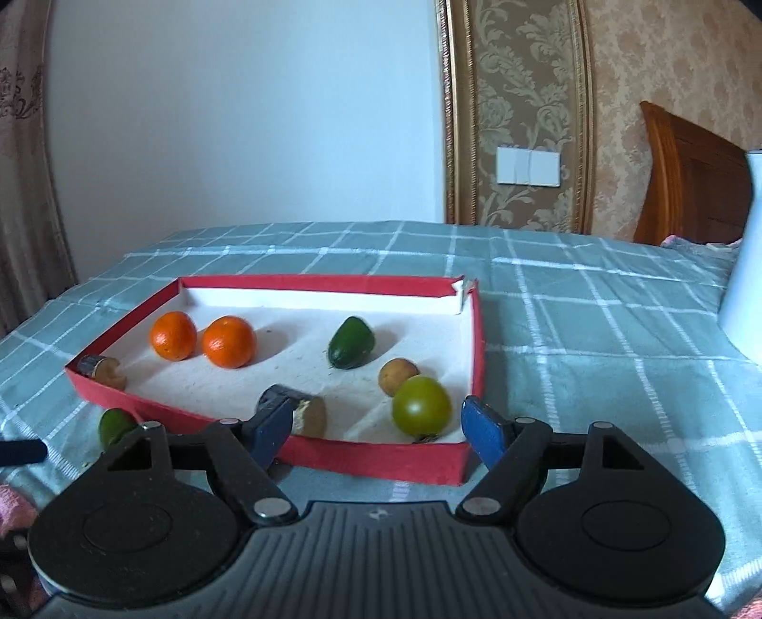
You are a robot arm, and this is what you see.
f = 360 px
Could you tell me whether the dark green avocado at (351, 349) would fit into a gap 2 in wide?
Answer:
yes
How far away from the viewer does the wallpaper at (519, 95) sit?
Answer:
67 cm
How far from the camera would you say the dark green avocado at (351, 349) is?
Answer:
25 cm
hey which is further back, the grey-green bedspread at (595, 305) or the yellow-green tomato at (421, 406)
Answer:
the grey-green bedspread
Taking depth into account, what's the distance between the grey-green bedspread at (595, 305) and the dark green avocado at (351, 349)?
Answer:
26 cm
